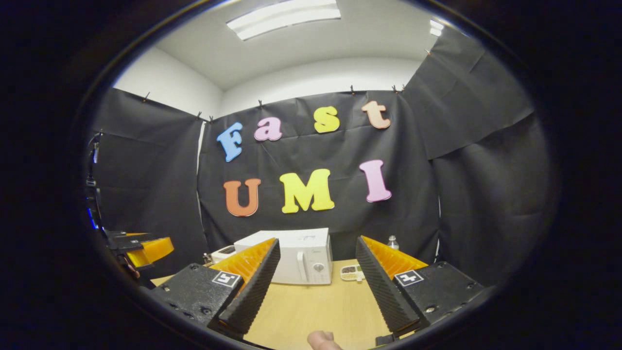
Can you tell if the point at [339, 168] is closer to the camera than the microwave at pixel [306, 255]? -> Nope
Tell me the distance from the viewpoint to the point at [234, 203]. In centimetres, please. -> Roughly 101.4 centimetres
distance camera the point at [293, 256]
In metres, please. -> Roughly 0.550 metres
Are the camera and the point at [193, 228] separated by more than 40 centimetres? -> Yep
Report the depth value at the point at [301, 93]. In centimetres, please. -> Roughly 125.7 centimetres
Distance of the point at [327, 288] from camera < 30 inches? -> Yep
